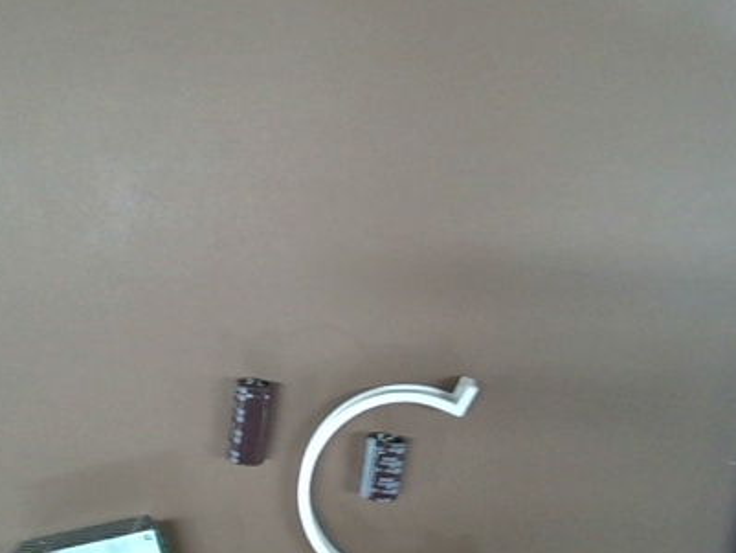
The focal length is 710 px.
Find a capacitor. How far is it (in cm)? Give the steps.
Location: (256, 394)
Opposite edges: (244, 463), (257, 379)
Size in the image = √((257 − 244)² + (463 − 379)²) = 85 px
Real size ≈ 6.3 cm
Depth = focal length × real size / size in the image = 710 × 6.3 / 85 = 52.6 cm
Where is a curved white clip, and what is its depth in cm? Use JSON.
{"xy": [454, 403], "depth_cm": 53.2}
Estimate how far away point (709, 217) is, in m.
0.537
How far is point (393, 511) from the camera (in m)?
0.568
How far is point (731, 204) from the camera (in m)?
0.536
